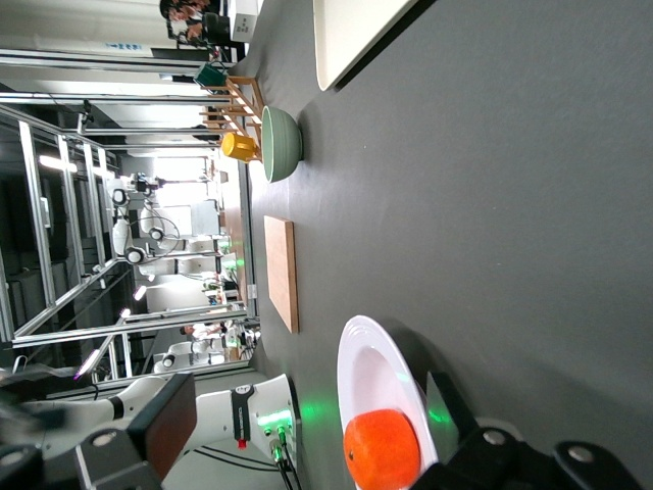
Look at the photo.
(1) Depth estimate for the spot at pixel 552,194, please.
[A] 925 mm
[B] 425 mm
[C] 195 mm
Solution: C
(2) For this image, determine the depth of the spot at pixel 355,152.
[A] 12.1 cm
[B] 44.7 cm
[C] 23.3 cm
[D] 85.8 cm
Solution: B
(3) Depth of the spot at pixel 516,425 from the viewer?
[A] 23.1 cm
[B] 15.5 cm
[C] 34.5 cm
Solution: A
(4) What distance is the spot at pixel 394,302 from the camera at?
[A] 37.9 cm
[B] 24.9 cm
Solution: A
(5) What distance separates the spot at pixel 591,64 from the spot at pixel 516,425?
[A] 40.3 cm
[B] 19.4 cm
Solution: B
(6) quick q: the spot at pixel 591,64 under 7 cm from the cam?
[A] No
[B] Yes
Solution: A
